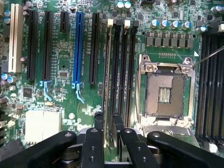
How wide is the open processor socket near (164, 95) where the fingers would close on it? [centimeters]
7.4 centimeters
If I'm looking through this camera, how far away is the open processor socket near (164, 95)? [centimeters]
20.8 centimeters
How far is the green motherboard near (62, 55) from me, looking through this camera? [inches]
8.3 inches
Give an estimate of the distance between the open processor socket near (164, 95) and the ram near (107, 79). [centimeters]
7.8 centimeters
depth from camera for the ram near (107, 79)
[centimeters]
20.7 centimeters
